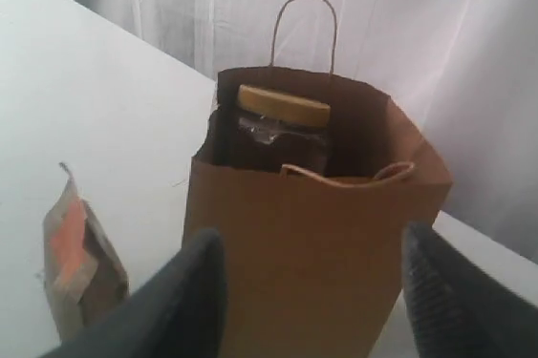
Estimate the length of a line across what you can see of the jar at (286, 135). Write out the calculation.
Physical span: about 9.0 cm
Edges: (234, 125), (327, 143)
Span in pixels = sqrt((327 - 234)^2 + (143 - 125)^2) = 95 px
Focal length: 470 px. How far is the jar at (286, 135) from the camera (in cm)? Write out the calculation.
Depth = focal length * physical span / span in pixels = 470 * 9.0 / 95 = 44.5 cm
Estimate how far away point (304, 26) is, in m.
0.922
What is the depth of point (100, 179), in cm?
69.7
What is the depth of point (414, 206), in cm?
38.1
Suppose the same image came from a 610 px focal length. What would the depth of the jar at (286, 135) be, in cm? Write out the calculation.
Depth = focal length * physical span / span in pixels = 610 * 9.0 / 95 = 57.8 cm
